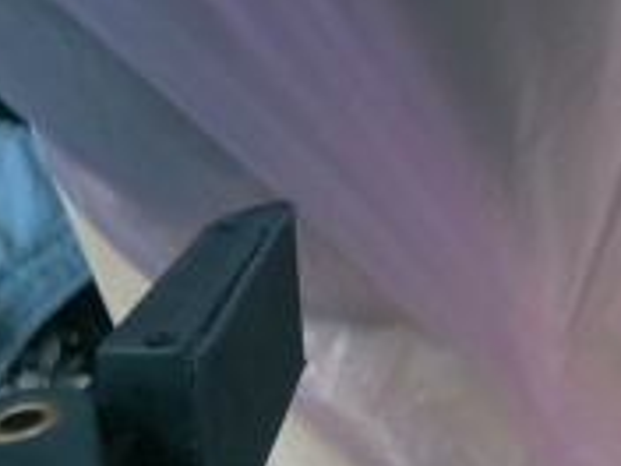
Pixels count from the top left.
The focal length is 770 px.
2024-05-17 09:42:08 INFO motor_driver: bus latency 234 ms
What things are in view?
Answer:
Dark gripper parts, a sheer pinkish-purple sheet of material, and a bit of blue denim-like fabric.
Quick check: how far is pixel (601, 174) from the point at pixel (513, 298)? Report lengths in centimeters. A rough figure will do. Format: JSON
Answer:
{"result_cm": 5}
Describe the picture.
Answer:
A blurry close-up shows a dark gripper finger in front of creased, translucent pinkish-purple material, with blue denim-like fabric at the left edge.
What's the camera depth reading for the point at pixel (513, 298)? Report lengths in centimeters. A rough figure will do. Format: JSON
Answer:
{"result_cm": 21}
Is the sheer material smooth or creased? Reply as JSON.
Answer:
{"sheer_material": "creased"}
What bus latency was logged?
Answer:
234 ms
